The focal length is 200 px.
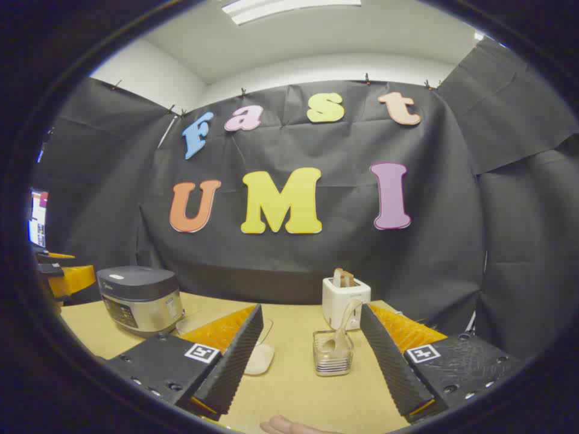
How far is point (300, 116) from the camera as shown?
952mm

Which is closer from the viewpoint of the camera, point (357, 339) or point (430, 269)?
point (357, 339)

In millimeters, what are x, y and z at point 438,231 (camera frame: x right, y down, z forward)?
(590, 49, 630)

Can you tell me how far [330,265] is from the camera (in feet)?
2.46

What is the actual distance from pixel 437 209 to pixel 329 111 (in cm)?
76.8

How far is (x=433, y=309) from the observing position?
1.807 ft

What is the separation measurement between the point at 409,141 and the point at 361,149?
238mm

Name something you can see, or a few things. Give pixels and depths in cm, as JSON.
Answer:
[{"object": "chopstick holder", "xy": [333, 352], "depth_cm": 26.9}]

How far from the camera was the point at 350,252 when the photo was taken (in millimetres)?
737

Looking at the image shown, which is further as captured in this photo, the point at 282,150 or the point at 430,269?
the point at 282,150

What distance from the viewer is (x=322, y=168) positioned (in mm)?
839

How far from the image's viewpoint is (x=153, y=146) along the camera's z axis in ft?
3.79

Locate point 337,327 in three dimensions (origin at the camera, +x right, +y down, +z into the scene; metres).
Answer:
(0.138, 0.372, 0.493)

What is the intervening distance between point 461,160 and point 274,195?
0.90m

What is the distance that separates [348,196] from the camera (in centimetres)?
77.0

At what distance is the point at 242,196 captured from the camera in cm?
91.5

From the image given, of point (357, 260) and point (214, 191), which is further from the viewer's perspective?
point (214, 191)

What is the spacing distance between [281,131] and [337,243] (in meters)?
0.71
